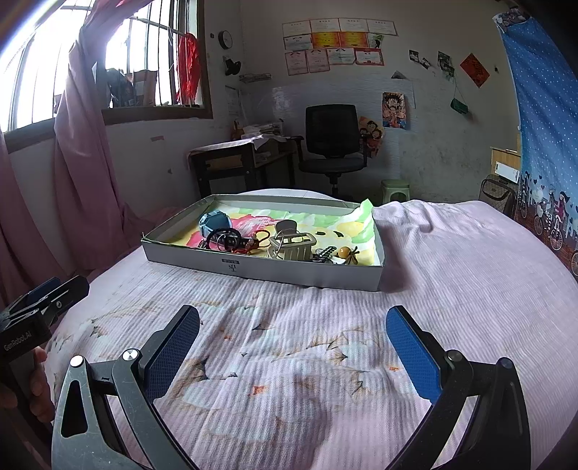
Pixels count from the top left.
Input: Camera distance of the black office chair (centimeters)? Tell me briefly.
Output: Approximately 173.3 centimeters.
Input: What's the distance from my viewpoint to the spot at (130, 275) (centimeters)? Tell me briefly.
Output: Roughly 26.8 centimeters.
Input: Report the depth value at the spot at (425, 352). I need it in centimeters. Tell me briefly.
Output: 6.4 centimeters from the camera.
